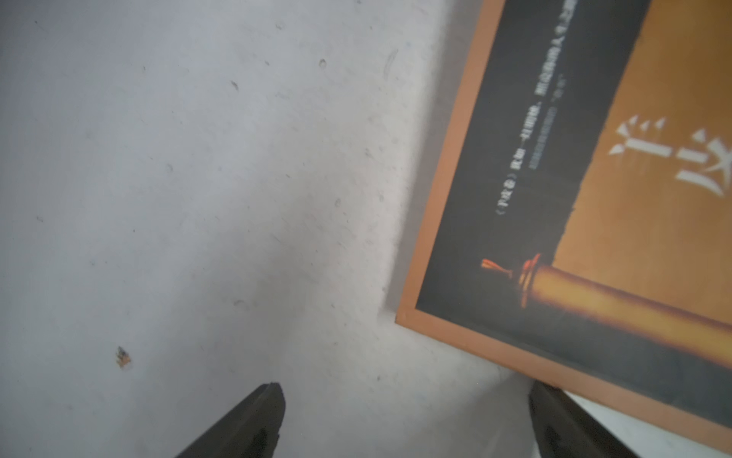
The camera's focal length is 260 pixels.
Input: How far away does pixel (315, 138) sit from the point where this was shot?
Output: about 12.2 cm
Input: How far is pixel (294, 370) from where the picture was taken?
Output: about 12.0 cm
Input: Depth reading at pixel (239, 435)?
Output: about 6.8 cm
